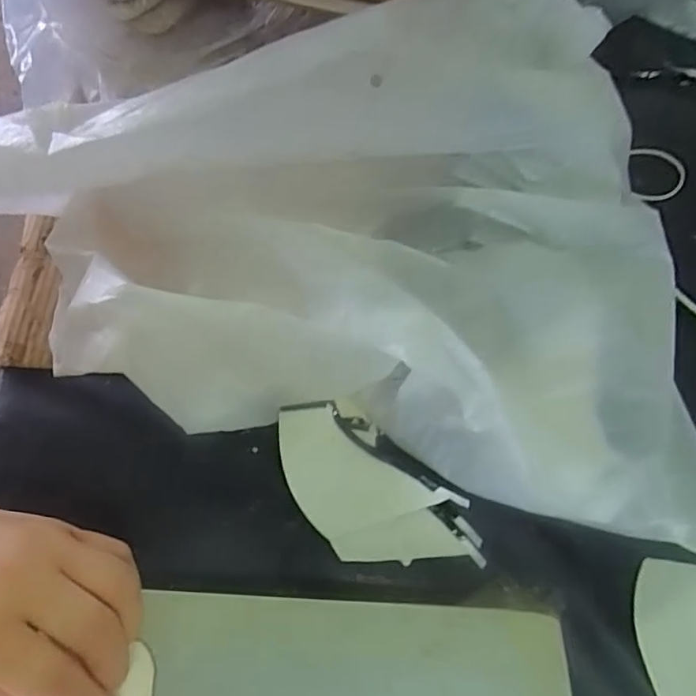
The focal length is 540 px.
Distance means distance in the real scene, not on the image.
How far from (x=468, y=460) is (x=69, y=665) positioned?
0.653 ft

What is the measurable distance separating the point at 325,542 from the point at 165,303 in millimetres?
153

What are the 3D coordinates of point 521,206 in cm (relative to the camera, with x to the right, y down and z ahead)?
(9.1, -7.8, 31.1)

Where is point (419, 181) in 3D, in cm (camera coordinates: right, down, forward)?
(3.6, -9.2, 30.4)

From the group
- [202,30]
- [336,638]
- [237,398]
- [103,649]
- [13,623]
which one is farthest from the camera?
[202,30]

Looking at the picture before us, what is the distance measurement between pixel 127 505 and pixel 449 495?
177 millimetres

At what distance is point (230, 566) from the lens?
28.3 cm

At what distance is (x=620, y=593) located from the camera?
300 millimetres

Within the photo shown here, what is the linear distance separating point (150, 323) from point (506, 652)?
225 mm

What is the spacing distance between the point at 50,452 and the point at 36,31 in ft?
1.09

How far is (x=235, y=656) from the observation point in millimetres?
254

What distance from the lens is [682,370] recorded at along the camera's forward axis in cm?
36.1

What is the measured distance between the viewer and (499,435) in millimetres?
259

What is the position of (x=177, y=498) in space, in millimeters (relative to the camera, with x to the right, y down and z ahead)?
(-98, 85, 295)

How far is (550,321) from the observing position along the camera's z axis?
11.44 inches

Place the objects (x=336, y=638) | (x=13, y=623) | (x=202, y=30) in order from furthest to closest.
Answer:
(x=202, y=30) > (x=336, y=638) > (x=13, y=623)

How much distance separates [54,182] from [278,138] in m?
0.13

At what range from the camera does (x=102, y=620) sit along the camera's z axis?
21.1 centimetres

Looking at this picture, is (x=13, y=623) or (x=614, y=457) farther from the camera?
(x=614, y=457)

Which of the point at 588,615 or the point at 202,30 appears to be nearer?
the point at 588,615

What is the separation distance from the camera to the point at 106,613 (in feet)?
0.70

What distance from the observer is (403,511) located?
0.29 metres

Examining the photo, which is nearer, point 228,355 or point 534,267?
point 228,355
